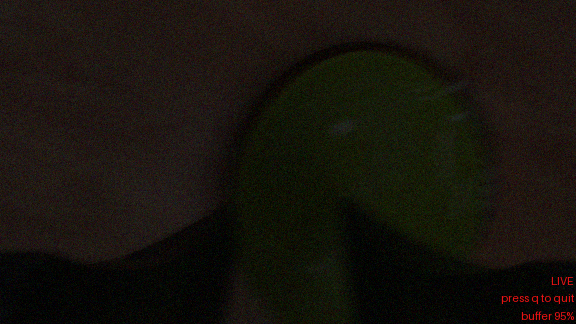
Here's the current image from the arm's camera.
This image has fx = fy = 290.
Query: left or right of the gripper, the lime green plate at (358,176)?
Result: right
